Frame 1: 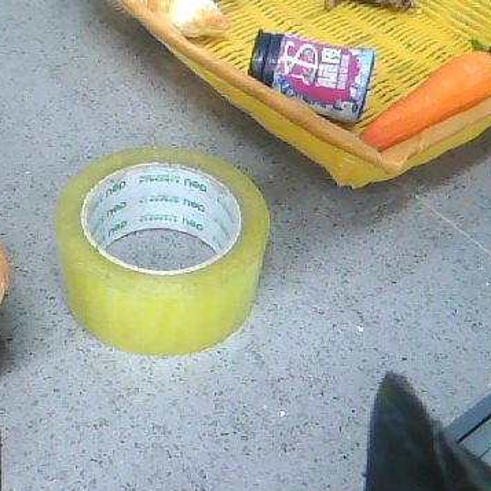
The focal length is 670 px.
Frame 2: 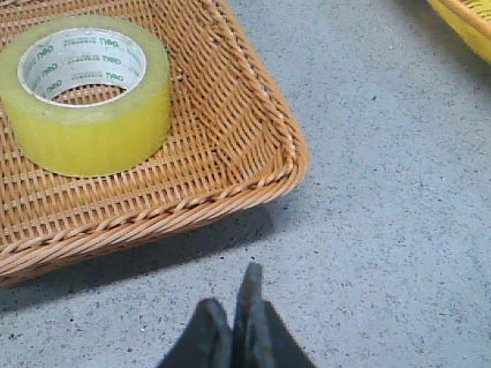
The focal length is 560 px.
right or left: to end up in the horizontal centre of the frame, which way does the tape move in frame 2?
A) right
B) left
A
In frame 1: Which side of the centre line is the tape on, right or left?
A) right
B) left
B
